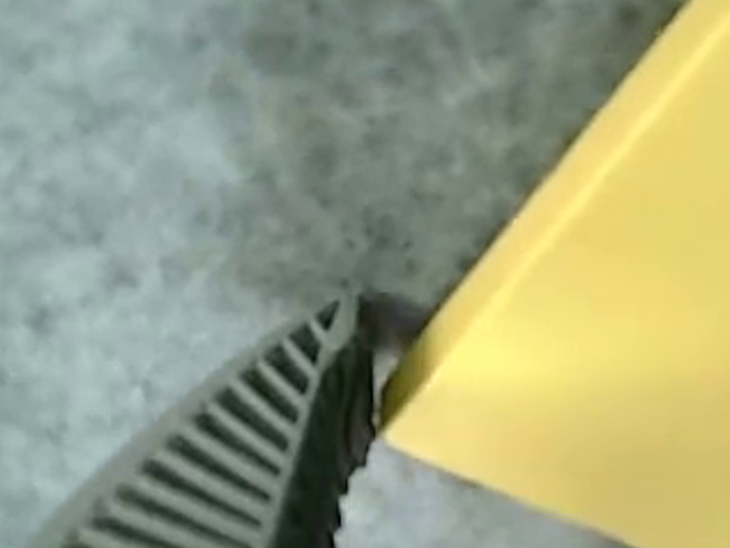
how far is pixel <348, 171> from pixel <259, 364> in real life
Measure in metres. 0.022
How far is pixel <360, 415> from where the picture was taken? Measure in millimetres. 118
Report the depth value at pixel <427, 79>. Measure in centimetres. 9.9
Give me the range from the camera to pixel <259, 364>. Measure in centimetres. 11.0
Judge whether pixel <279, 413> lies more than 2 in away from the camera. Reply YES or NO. YES
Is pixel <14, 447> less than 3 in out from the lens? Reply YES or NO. NO
